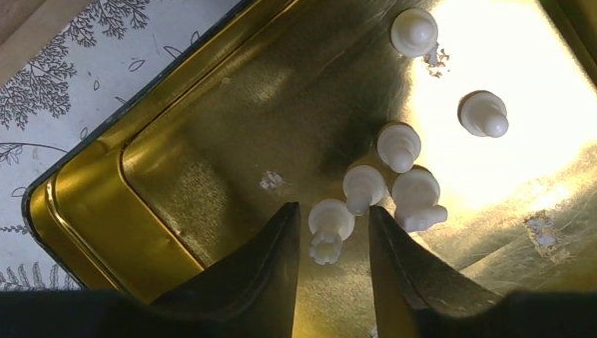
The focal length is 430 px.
Nearer to camera: the spot at pixel (55, 65), or the spot at pixel (541, 117)?
spot at pixel (541, 117)
Nearer to camera: the spot at pixel (488, 262), or the spot at pixel (388, 324)?
spot at pixel (388, 324)
Nearer to camera: the spot at pixel (30, 267), or the spot at pixel (458, 217)?
spot at pixel (458, 217)
In three-dimensional space, how far apart are the spot at pixel (30, 267) and the spot at pixel (488, 262)? I need it in centimetres. Just the number.
20.5
The spot at pixel (541, 117) from the spot at pixel (55, 65), distance? I need it in centimetres. Just the number.
18.8
So how far away from us is the spot at pixel (111, 139) in this picture? I need it in centimetres. Just the number.
14.1
